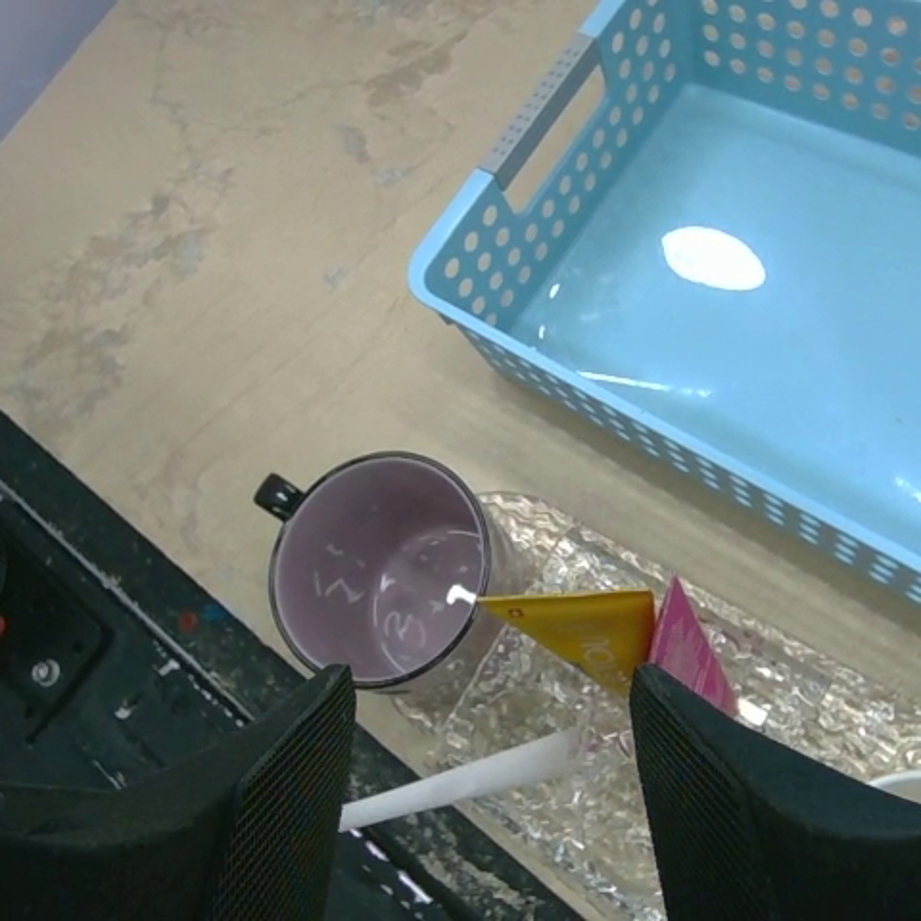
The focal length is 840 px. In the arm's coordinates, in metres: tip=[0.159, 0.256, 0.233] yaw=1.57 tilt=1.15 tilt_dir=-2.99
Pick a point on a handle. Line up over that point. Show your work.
Handle: at (572, 68)
Going straight down, the gripper lands at: (665, 755)
Error right in the image ≈ -0.005 m
Error up in the image ≈ 0.283 m
Image right, in the arm's axes = (cos(yaw), sin(yaw)) = (cos(1.57), sin(1.57)) = (0.001, 1.000)
Image up, in the arm's axes = (-sin(yaw), cos(yaw)) = (-1.000, 0.001)
Move = error right × image right + error up × image up = -0.005 × (0.001, 1.000) + 0.283 × (-1.000, 0.001) = (-0.283, -0.005) m
Target = tip + move = (0.159, 0.256) + (-0.283, -0.005) = (-0.124, 0.251) m
Length of the move = √((-0.283)² + (-0.005)²) = 0.283 m
Lined up before the move (within 0.02 m)? 0.283 ≥ 0.02, so no
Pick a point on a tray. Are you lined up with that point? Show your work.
Tray: at (839, 273)
Going straight down, the gripper lands at: (665, 755)
Error right in the image ≈ 0.098 m
Error up in the image ≈ 0.210 m
Image right, in the arm's axes = (cos(yaw), sin(yaw)) = (cos(1.57), sin(1.57)) = (0.001, 1.000)
Image up, in the arm's axes = (-sin(yaw), cos(yaw)) = (-1.000, 0.001)
Move = error right × image right + error up × image up = 0.098 × (0.001, 1.000) + 0.210 × (-1.000, 0.001) = (-0.210, 0.098) m
Target = tip + move = (0.159, 0.256) + (-0.210, 0.098) = (-0.051, 0.354) m
Length of the move = √((-0.210)² + 0.098²) = 0.232 m
Lined up (within 0.02 m)? 0.232 ≥ 0.02, so no
